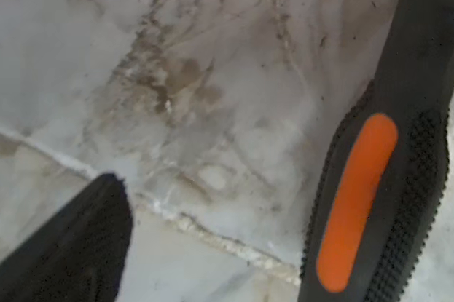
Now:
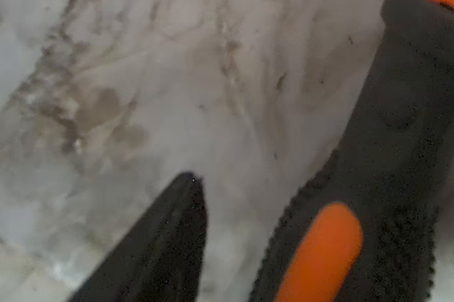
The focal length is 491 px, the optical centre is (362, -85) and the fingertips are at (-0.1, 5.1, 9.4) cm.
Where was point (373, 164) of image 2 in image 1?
[402, 81]
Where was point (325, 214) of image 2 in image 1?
[369, 122]
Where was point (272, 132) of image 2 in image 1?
[319, 80]
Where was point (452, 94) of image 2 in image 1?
[453, 28]
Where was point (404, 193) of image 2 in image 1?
[425, 101]
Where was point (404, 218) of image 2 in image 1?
[426, 118]
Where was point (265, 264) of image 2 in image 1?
[326, 168]
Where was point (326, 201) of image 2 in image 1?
[370, 114]
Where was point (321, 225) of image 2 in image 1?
[367, 130]
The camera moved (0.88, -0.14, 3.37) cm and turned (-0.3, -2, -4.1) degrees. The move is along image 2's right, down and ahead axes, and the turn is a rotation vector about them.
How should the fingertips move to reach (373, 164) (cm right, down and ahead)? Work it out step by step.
Match in image 1: (402, 81)
Lens distortion: small
With the camera's turn undone = (402, 81) rotated by (0.3, 2, 4.1) degrees = (407, 82)
Parallax in y = 82 - 164 = -82 px
Pixels from centre = 82 - (-85) = 167 px
Depth = (focal length × move down - pixels from centre × move ahead) / parallax = (491 × (-0.14) - 167 × 3.37) / (-82) = (-68.74 - 562.79) / (-82) = -631.53 / (-82) = 7.7 cm
Right of the camera ≈ 0.2 cm
Down from the camera ≈ 3.6 cm
From the fingertips = (right, down, depth) - fingertips = (0.2, 3.6, 7.7) - (-0.1, 5.1, 9.4) = (0.3, -1.5, -1.7) cm
Between the fingers? no
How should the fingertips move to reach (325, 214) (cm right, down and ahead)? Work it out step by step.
Match in image 1: (369, 122)
Lens distortion: small
With the camera's turn undone = (369, 122) rotated by (0.3, 2, 4.1) degrees = (371, 120)
Parallax in y = 120 - 214 = -94 px
Pixels from centre = 120 - (-85) = 205 px
Depth = (focal length × move down - pixels from centre × move ahead) / parallax = (491 × (-0.14) - 205 × 3.37) / (-94) = (-68.74 - 690.85) / (-94) = -759.59 / (-94) = 8.1 cm
Right of the camera ≈ -0.6 cm
Down from the camera ≈ 4.6 cm
From the fingertips = (right, down, depth) - fingertips = (-0.6, 4.6, 8.1) - (-0.1, 5.1, 9.4) = (-0.5, -0.5, -1.3) cm
Between the fingers? maybe
